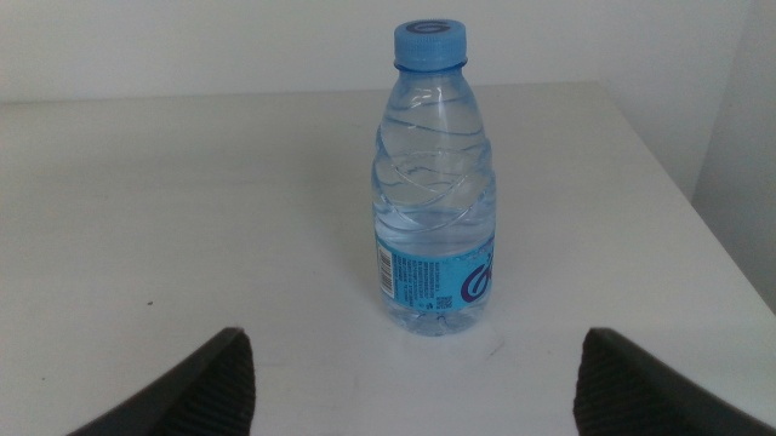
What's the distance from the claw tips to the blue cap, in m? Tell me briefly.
Distance from the claw tips to the blue cap is estimated at 0.149 metres.

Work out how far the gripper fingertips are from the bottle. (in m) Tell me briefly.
From the fingertips, the distance to the bottle comes to 0.143 metres.

